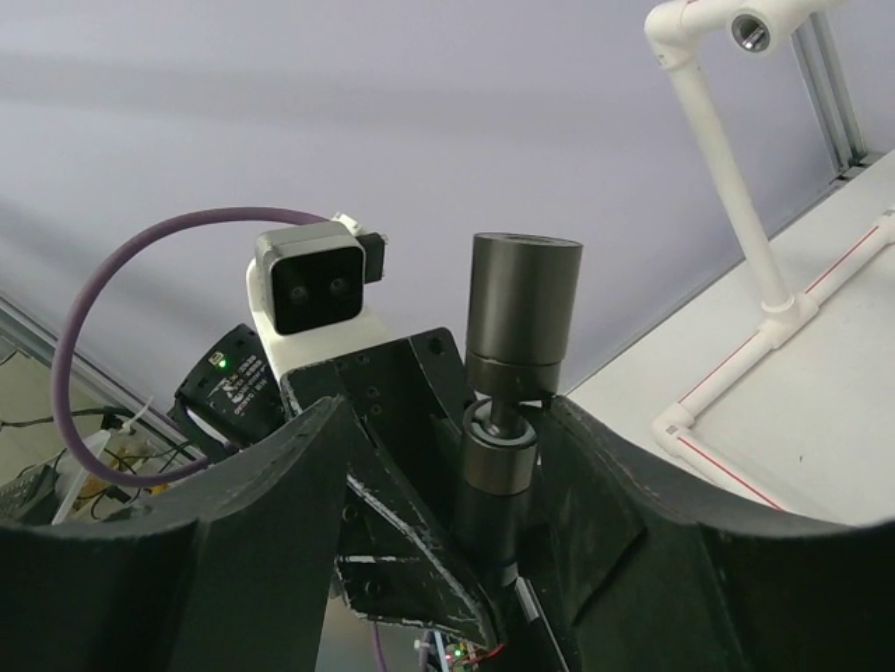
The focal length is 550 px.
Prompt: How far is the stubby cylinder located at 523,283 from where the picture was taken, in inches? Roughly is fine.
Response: The camera is 5 in from the stubby cylinder located at 523,283.

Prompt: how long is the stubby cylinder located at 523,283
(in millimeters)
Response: 42 mm or so.

